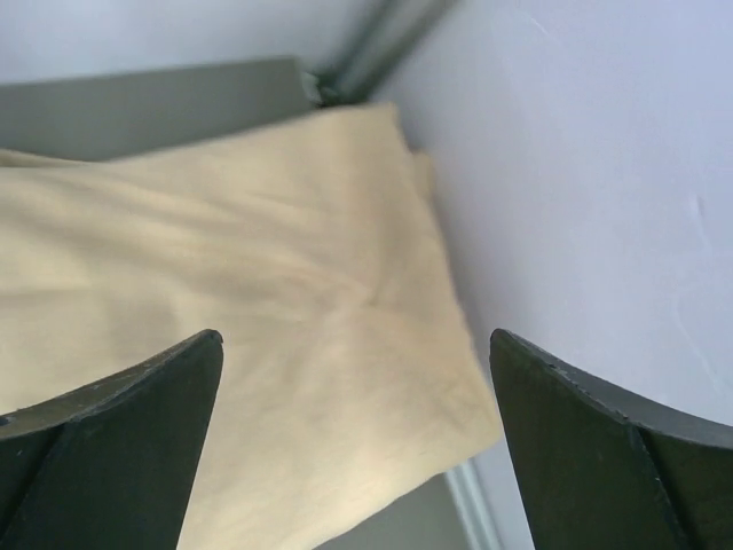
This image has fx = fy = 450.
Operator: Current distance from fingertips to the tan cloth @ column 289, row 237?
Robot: About 9.3 cm straight-line.
